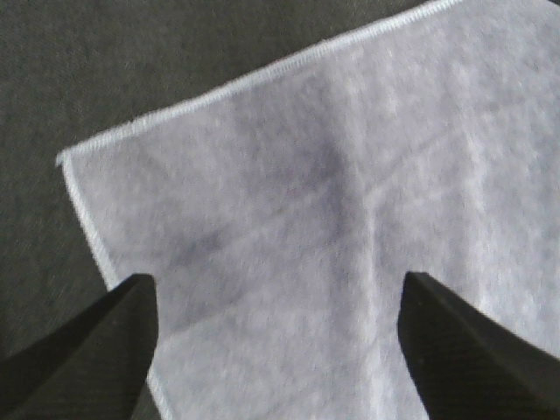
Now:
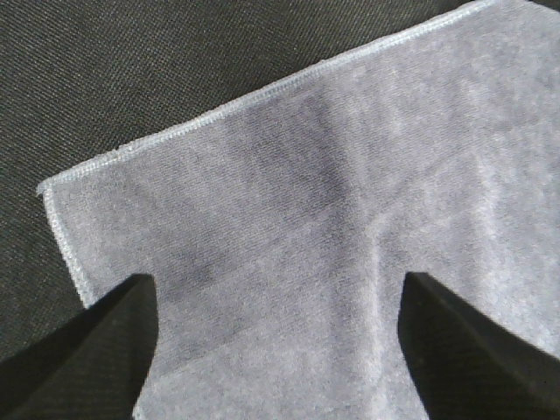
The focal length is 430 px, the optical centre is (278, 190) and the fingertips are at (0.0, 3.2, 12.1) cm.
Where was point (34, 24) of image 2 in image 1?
[53, 6]
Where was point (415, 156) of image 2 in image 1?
[409, 133]
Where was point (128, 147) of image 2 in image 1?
[142, 121]
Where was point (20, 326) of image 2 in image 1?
[39, 289]
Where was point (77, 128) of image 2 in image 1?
[94, 102]
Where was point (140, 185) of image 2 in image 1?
[153, 157]
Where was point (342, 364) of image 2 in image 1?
[340, 326]
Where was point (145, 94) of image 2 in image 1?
[158, 71]
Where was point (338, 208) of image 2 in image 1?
[337, 181]
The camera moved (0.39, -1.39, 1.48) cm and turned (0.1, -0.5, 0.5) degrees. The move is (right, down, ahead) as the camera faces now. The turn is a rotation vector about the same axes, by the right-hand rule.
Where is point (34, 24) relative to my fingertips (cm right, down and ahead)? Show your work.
Match in image 1: (53, 6)
Lens distortion: small
Corrected for the turn = (53, 6) rotated by (-0.1, 0.5, -0.5) degrees = (56, 10)
Parallax in x = 56 − 34 = 22 px
Pixels from centre = 56 − 278 = -222 px
Depth = (focal length × move right − pixels from centre × move ahead) / parallax = (430 × 0.39 − (-222) × 1.48) / 22 = (167.7 − (-328.56)) / 22 = 496.26 / 22 = 22.6 cm
Right of the camera ≈ -12.6 cm
Down from the camera ≈ -8.6 cm
From the fingertips = (right, down, depth) − fingertips = (-12.6, -8.6, 22.6) − (0.0, 3.2, 12.1) = (-12.6, -11.8, 10.5) cm
Between the fingers? no
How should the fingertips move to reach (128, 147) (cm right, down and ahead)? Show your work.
Match in image 1: (142, 121)
Lens distortion: small
Corrected for the turn = (142, 121) rotated by (-0.1, 0.5, -0.5) degrees = (146, 123)
Parallax in y = 123 − 147 = -24 px
Pixels from centre = 123 − 190 = -67 px
Depth = (focal length × move down − pixels from centre × move ahead) / parallax = (430 × (-1.39) − (-67) × 1.48) / (-24) = (-597.7 − (-99.16)) / (-24) = -498.54 / (-24) = 20.8 cm
Right of the camera = (x − centre x) × depth / focal length = (128 − 278) × 20.8 / 430 = -7.3 cm
Down from the camera = (y − centre y) × depth / focal length = (147 − 190) × 20.8 / 430 = -2.1 cm
From the fingertips = (right, down, depth) − fingertips = (-7.3, -2.1, 20.8) − (0.0, 3.2, 12.1) = (-7.3, -5.3, 8.7) cm
Between the fingers? no
